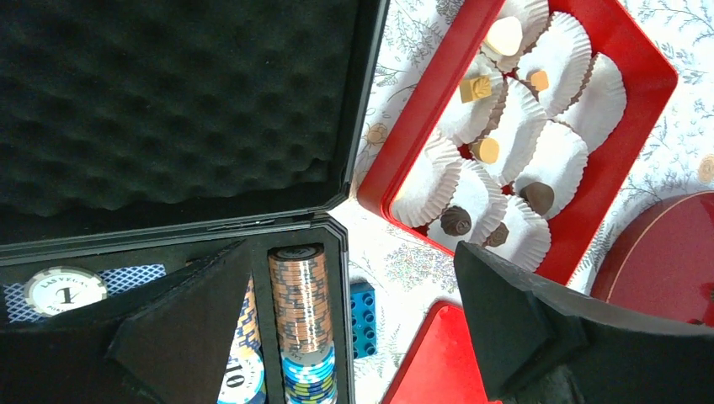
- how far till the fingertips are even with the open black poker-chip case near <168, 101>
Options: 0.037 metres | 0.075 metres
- 0.075 metres
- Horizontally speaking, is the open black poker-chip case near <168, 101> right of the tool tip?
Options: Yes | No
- No
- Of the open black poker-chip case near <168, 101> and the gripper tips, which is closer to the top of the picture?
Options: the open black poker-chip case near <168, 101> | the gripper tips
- the open black poker-chip case near <168, 101>
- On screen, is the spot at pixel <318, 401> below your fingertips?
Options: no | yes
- yes
